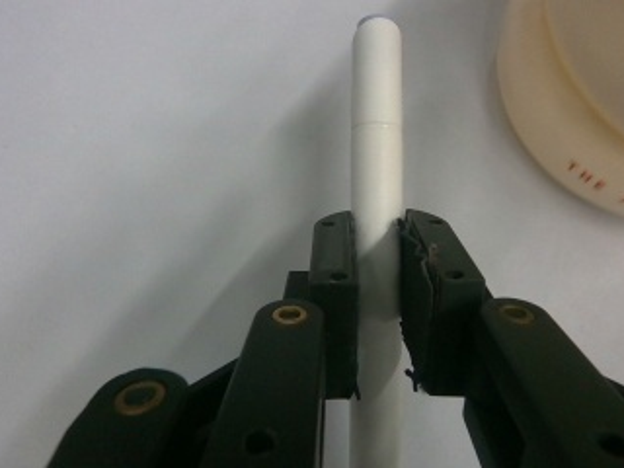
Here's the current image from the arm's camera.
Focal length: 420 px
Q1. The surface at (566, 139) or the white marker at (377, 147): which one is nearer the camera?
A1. white marker at (377, 147)

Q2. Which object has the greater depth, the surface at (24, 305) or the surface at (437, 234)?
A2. surface at (24, 305)

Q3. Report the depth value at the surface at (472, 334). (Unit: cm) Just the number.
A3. 7.2

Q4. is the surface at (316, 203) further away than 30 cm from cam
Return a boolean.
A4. false

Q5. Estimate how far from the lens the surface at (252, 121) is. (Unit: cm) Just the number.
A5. 14.6

